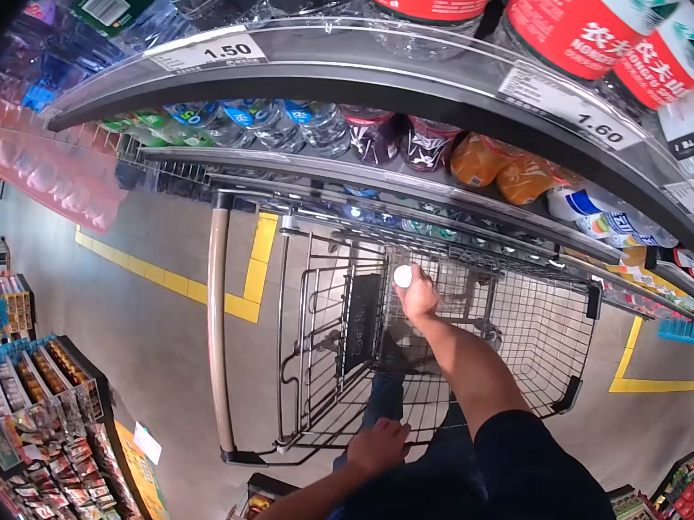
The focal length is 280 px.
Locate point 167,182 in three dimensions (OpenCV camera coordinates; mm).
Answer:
(-456, -198, 581)

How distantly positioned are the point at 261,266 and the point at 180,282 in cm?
60.1

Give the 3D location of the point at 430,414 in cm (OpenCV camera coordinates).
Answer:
(38.3, 72.2, 112.1)

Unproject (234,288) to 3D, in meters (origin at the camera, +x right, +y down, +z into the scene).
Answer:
(-0.565, 0.140, 1.317)

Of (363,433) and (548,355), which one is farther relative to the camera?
(548,355)

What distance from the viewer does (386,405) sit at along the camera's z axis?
0.768 meters

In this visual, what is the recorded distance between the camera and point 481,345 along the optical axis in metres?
0.360

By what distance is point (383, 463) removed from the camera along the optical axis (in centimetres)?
40.4

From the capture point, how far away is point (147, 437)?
1.599m

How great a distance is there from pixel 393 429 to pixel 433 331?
0.203 meters

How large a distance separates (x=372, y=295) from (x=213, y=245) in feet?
1.322

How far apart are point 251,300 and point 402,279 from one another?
0.913 meters

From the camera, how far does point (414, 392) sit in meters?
1.193

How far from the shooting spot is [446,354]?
1.355 feet

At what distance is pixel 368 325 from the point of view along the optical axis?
670 millimetres

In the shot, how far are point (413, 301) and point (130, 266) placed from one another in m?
1.804

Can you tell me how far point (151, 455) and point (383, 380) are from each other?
252.6cm

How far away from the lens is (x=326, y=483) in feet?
1.185

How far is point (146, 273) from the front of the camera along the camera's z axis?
4.763ft
